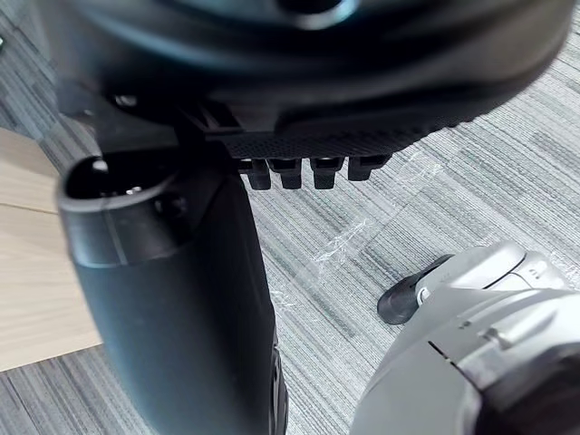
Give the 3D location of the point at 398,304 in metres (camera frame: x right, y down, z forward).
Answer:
(0.193, 0.156, 0.509)

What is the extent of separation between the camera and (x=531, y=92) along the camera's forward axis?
0.512m

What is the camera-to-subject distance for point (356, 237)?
56.7 cm

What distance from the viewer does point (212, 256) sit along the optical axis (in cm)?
5.7

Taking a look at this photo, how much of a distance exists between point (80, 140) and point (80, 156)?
0.048 m

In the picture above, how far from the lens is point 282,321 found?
1.951 feet

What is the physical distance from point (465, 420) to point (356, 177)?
114mm

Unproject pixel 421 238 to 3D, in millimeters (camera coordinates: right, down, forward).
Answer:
(250, 36, 536)

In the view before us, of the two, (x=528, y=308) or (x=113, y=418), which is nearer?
(x=528, y=308)

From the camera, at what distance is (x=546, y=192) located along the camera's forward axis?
489mm

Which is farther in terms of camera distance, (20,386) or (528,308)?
(20,386)

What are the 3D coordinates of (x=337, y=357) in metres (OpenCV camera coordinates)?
(0.088, 0.283, 0.563)

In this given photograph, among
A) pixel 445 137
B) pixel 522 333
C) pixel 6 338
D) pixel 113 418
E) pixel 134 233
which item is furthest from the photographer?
pixel 113 418

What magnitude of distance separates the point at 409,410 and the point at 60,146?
1.082 metres

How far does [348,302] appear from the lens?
1.852ft

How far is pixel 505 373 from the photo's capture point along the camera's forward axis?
0.407 ft

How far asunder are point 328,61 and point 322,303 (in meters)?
0.572

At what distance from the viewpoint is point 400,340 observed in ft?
0.692

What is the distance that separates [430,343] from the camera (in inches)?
6.45

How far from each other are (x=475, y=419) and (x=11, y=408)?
120.1cm

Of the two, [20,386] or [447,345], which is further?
[20,386]

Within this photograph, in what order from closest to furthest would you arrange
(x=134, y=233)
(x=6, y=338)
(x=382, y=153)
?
(x=134, y=233) < (x=382, y=153) < (x=6, y=338)

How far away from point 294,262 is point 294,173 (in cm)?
49.0
